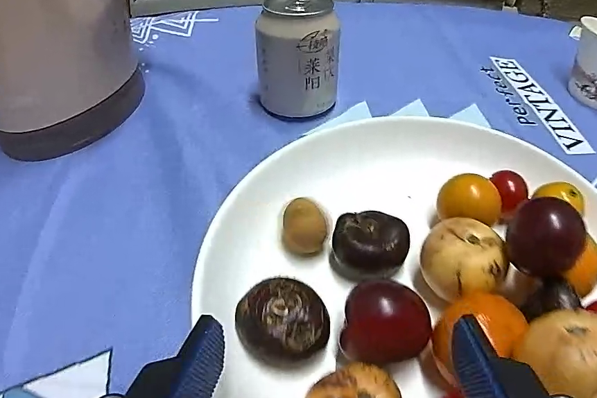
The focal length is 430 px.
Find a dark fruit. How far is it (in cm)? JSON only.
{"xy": [546, 236], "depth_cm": 17.2}
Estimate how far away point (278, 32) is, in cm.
28.2
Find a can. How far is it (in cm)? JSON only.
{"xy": [296, 23], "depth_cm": 28.0}
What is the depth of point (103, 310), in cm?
20.8
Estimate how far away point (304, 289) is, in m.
0.190
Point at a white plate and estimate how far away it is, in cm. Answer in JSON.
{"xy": [389, 164], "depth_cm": 27.7}
